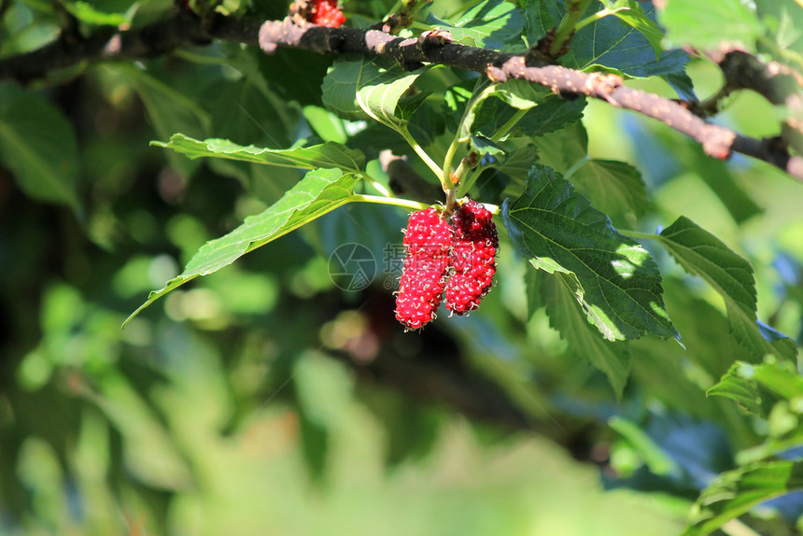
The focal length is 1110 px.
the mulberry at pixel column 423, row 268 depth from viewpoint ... 250mm.
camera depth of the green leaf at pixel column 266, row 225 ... 239mm.
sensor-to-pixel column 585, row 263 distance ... 241mm.
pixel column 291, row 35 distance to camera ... 273mm.
